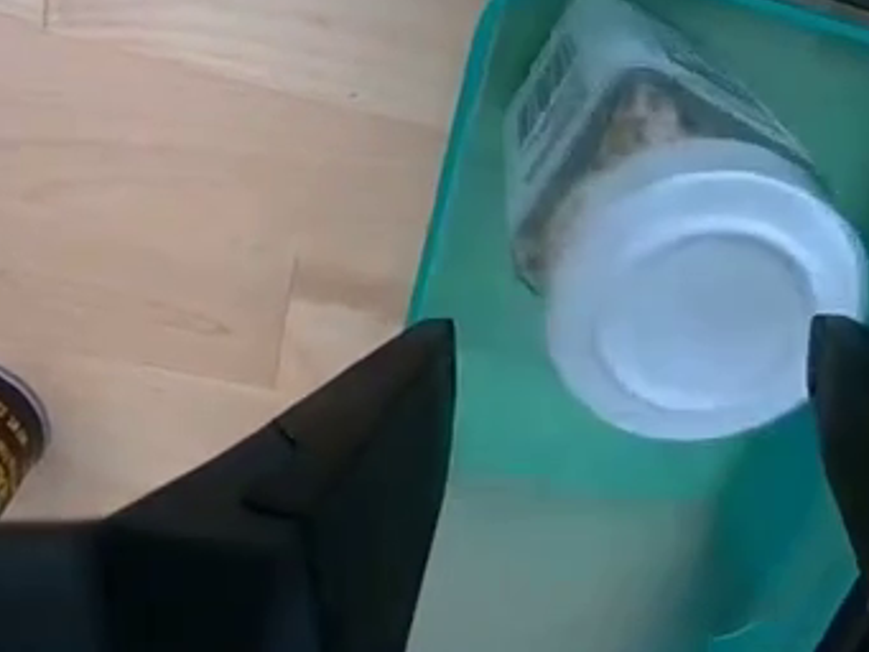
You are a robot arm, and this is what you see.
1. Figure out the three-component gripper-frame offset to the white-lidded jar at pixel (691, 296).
About 0.3 inches right, 0.1 inches up and 0.3 inches forward.
